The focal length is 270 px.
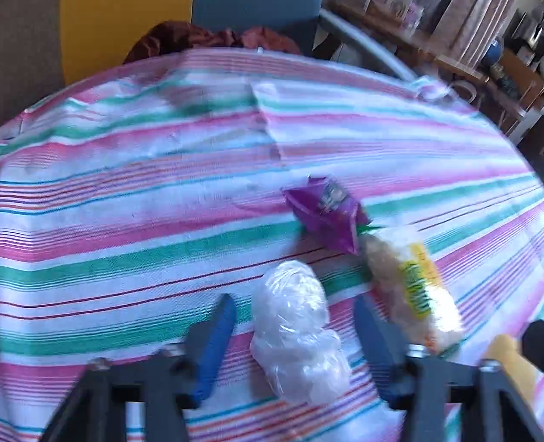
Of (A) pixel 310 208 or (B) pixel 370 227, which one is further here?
(B) pixel 370 227

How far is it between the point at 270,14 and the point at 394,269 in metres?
0.731

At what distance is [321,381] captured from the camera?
9.8 centimetres

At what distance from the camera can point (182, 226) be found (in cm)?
16.0

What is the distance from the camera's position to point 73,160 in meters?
0.169

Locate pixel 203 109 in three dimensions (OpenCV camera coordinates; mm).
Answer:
(-62, -99, 217)

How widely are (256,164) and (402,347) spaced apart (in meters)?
0.159

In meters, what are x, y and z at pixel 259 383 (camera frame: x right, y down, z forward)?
(-0.008, 0.083, 0.118)

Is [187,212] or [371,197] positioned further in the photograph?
[371,197]

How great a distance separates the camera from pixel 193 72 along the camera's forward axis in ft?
0.786

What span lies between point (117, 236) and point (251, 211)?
9.0 cm

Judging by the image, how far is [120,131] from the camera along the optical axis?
0.193 metres

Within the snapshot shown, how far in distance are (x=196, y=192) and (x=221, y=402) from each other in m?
0.131

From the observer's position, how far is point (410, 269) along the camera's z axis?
5.67 inches

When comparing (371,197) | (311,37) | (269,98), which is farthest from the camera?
(311,37)

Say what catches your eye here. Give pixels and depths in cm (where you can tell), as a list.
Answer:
- striped tablecloth [127, 195]: 16.3 cm
- yellow label [411, 285]: 14.0 cm
- crumpled clear plastic bag [295, 328]
- purple packet [325, 211]: 14.5 cm

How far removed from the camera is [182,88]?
22.5 cm

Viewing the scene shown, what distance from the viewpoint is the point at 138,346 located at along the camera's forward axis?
4.58 inches
